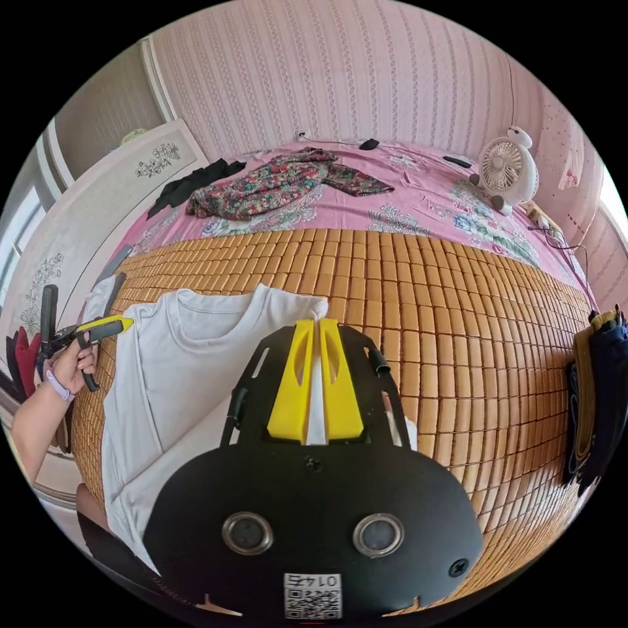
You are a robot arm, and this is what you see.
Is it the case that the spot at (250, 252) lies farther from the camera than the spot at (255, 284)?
yes
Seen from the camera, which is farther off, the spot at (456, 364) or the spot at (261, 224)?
the spot at (261, 224)
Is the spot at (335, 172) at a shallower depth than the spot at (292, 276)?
no
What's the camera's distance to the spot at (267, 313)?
22.4 centimetres
